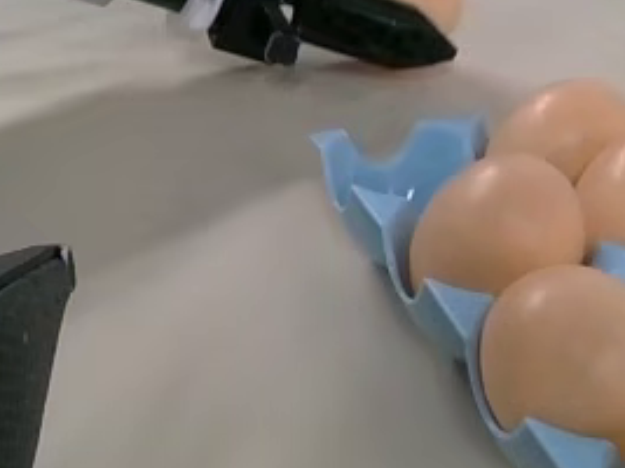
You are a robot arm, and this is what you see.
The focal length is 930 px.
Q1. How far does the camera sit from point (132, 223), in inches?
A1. 11.7 inches.

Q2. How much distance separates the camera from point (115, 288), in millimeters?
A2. 268 millimeters.

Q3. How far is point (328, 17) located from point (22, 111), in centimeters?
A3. 12.8 centimeters.

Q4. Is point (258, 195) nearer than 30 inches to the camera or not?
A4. Yes.

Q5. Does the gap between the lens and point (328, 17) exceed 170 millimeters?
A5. Yes.

